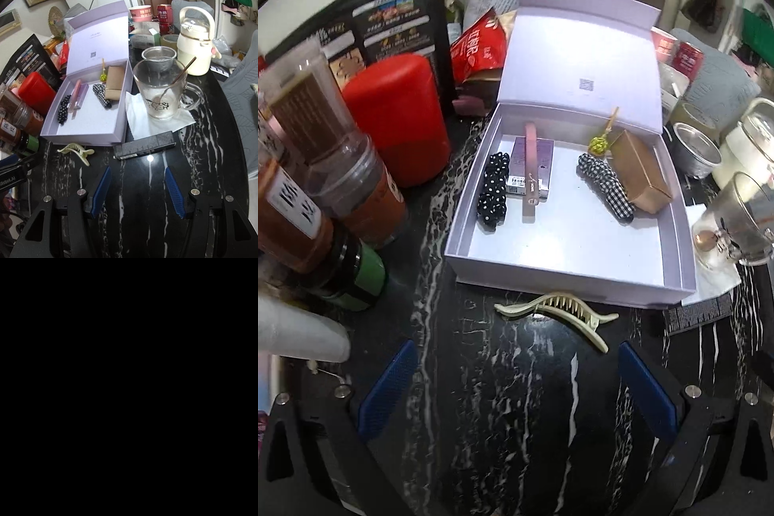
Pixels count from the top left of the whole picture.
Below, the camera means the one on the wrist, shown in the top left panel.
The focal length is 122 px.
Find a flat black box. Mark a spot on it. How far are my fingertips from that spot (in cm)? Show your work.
Where the fingertips would meet: pixel (139, 169), depth ≈ 12.9 cm
Flat black box: pixel (144, 146), depth ≈ 22.1 cm
Ahead = object depth - fingertip depth = 22.1 - 12.9 = 9.2 cm
Right of the fingertips ≈ 0.9 cm
Down from the fingertips ≈ -1.7 cm
Straight-line distance = √(ahead² + right² + down²) = √(9.2² + 0.9² + (-1.7)²) = 9.4 cm
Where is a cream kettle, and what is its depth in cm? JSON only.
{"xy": [196, 39], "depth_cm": 18.6}
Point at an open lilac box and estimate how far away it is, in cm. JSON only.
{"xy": [85, 136], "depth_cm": 22.0}
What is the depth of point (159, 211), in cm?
18.6
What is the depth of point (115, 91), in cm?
25.6
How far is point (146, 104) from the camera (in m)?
0.22
